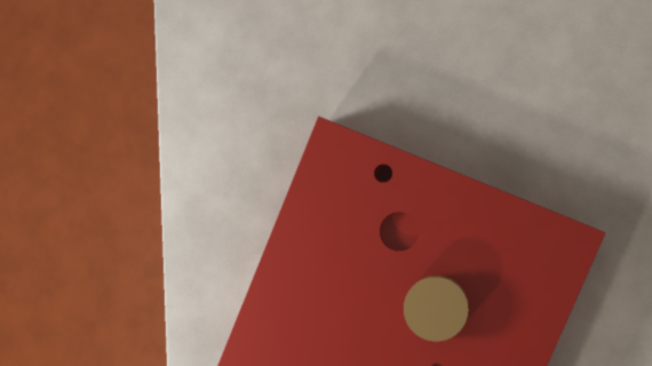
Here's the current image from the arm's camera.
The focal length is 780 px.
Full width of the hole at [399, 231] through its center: 25 millimeters
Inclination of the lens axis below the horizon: 79 deg
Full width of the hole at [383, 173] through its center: 12 millimeters
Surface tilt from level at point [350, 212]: 0 deg
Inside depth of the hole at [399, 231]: 6 millimeters
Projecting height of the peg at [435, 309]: 16 millimeters
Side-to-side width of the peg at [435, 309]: 39 millimeters
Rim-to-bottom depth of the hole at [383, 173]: 22 millimeters
